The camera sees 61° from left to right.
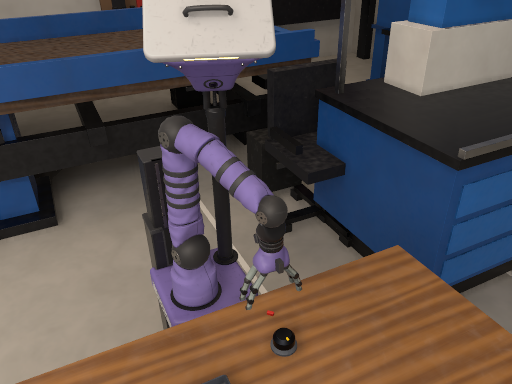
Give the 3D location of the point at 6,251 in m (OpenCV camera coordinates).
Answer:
(-1.673, 0.399, 2.925)

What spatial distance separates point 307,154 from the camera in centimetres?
278.8

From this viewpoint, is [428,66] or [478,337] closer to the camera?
[478,337]

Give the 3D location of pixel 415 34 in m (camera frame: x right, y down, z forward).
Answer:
(0.919, -0.908, 2.514)

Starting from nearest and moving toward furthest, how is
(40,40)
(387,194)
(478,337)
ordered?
1. (478,337)
2. (387,194)
3. (40,40)

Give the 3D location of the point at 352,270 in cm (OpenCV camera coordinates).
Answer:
(29.7, 24.2, 134.5)

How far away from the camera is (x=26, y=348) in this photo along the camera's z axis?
2228 millimetres

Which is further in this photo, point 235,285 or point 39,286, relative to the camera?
point 39,286

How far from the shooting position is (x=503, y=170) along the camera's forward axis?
6.797ft

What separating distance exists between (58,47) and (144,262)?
7.329 ft

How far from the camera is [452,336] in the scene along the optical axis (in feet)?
3.671

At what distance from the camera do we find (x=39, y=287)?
2616mm

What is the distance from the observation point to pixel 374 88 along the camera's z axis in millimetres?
2738

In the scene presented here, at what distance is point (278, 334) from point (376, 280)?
388 mm

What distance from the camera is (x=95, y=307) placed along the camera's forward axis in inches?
97.07

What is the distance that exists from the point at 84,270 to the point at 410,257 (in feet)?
6.858

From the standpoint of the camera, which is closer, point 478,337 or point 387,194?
point 478,337

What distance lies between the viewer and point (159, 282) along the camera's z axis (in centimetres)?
144.8

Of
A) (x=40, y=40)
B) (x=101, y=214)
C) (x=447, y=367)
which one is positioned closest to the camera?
(x=447, y=367)

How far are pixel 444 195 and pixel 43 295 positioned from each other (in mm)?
2262

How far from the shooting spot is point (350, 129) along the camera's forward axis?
2.543 m

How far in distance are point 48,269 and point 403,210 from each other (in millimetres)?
2173

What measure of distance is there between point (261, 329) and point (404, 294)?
42.9cm
